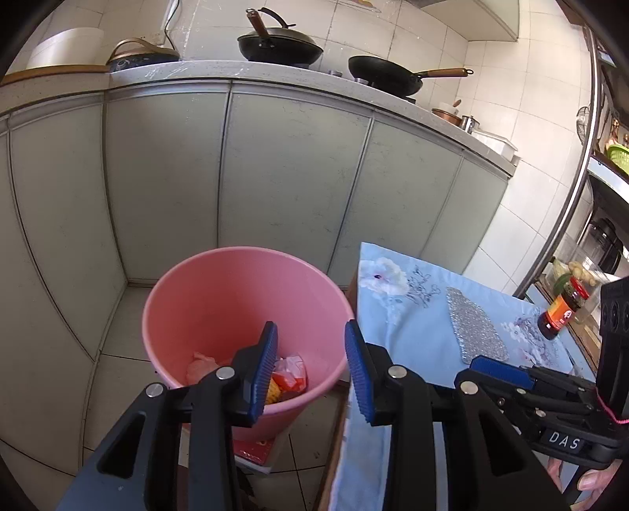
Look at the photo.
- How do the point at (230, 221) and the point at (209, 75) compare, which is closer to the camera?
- The point at (209, 75)
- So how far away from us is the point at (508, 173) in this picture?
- 76.0 centimeters
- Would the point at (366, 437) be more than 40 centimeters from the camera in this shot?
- No
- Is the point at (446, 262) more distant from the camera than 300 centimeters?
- No
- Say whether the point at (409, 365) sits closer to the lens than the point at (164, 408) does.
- No
